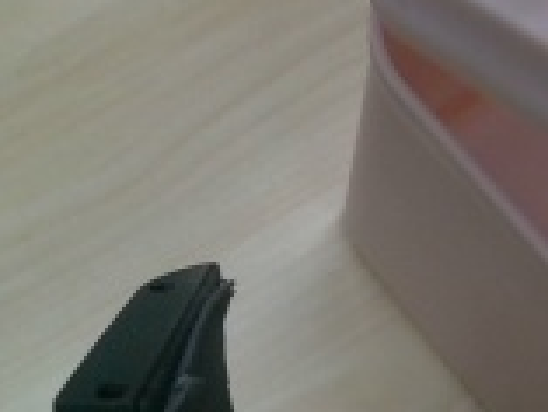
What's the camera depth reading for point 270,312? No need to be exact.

27 centimetres.

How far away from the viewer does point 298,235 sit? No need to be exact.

28 centimetres.

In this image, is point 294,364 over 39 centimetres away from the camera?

No.

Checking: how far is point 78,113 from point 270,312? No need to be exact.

11 centimetres.

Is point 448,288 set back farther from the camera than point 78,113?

No.

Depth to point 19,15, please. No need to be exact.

31 centimetres.

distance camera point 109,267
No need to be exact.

28 centimetres.

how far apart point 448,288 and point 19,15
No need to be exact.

20 centimetres.

